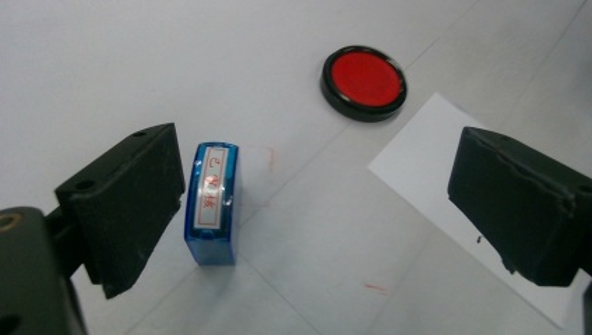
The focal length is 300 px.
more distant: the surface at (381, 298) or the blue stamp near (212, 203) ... surface at (381, 298)
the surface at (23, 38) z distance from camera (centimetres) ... 22.1
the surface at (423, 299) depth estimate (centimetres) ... 17.6
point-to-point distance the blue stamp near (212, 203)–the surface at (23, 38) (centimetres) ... 22.0
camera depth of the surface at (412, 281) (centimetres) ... 18.0
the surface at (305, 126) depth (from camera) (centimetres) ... 22.1
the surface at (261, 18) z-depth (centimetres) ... 26.9
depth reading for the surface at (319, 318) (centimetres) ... 16.3
